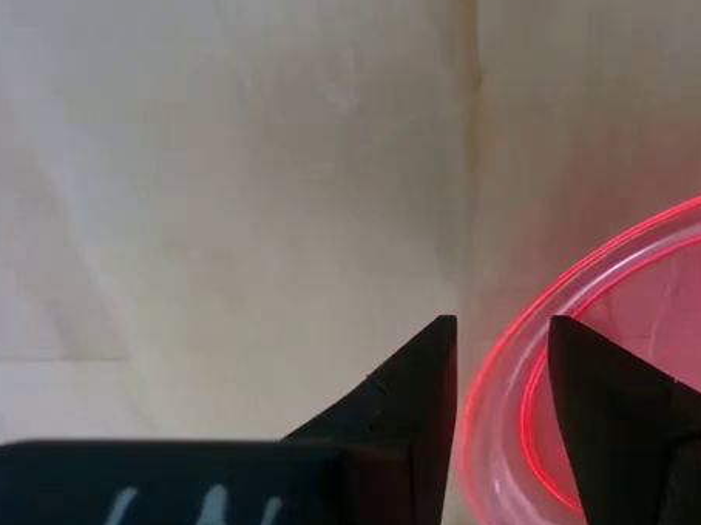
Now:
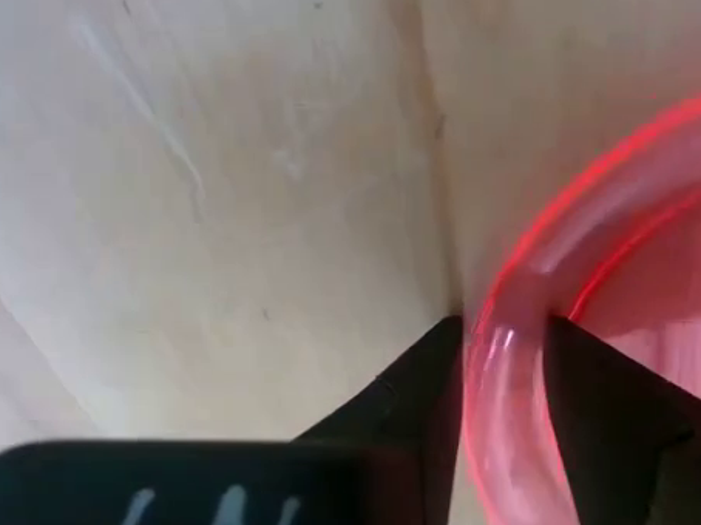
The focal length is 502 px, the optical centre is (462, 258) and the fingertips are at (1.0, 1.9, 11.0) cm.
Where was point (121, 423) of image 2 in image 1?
[153, 357]
